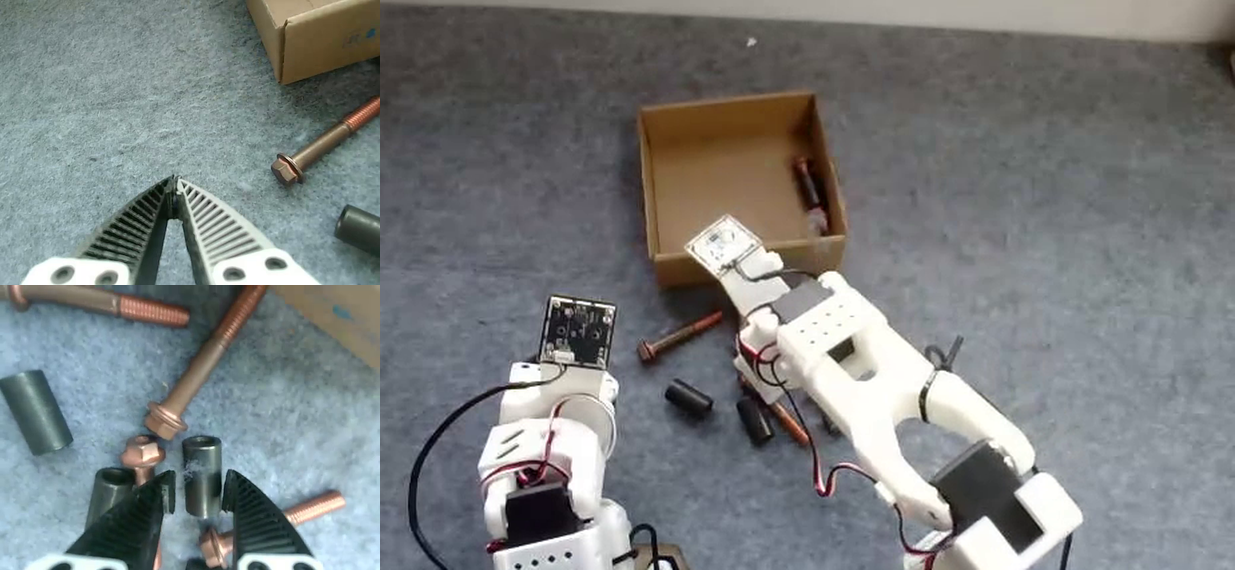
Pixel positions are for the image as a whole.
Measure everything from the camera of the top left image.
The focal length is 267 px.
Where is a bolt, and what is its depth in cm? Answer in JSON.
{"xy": [323, 142], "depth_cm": 14.9}
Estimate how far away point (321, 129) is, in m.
0.160
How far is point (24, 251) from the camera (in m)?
0.195
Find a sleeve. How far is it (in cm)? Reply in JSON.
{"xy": [359, 228], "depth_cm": 12.4}
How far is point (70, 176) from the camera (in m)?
0.205
